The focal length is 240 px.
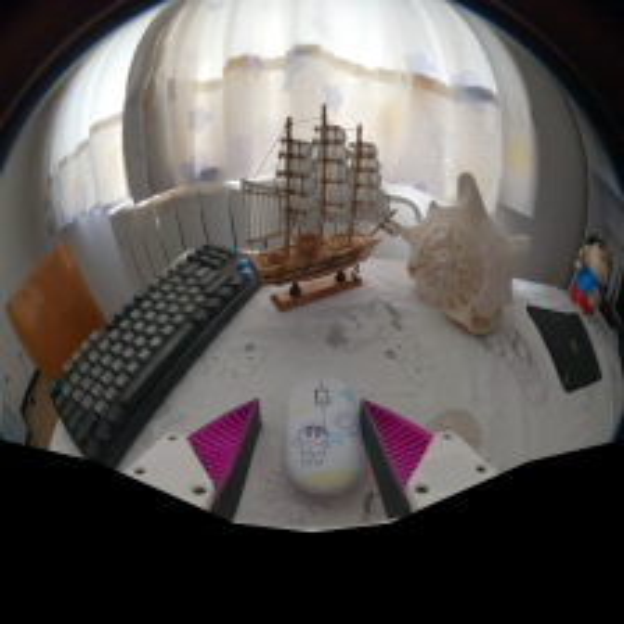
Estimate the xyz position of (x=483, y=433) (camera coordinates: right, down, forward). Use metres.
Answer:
(0.166, 0.119, 0.168)

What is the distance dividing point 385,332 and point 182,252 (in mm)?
621

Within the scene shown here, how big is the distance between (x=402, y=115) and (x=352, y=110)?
4.77 inches

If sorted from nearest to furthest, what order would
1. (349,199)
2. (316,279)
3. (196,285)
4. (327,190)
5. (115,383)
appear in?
(115,383) < (327,190) < (349,199) < (196,285) < (316,279)

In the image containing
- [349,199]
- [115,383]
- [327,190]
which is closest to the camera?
[115,383]

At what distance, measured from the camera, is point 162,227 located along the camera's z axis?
580 millimetres

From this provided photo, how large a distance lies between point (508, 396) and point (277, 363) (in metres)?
0.27

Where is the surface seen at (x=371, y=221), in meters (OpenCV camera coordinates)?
(0.081, -0.122, 0.311)

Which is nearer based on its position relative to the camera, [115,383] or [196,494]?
[196,494]

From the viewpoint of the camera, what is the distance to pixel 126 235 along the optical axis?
0.59 metres

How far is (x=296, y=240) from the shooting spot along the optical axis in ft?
0.87

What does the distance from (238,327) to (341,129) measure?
251mm

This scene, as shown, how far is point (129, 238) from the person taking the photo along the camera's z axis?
23.72 inches

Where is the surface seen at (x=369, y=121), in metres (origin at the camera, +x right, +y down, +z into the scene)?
(0.138, -0.459, 0.441)

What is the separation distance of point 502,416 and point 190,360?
1.111ft

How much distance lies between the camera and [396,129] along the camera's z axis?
0.42m

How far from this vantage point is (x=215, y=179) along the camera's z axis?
54.3cm

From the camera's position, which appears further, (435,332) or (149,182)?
(149,182)

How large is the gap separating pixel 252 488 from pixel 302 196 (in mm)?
266

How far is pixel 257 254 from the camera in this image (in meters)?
0.27

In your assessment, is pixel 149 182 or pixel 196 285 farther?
pixel 149 182

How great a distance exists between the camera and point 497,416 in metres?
0.18

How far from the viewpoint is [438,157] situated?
0.40m
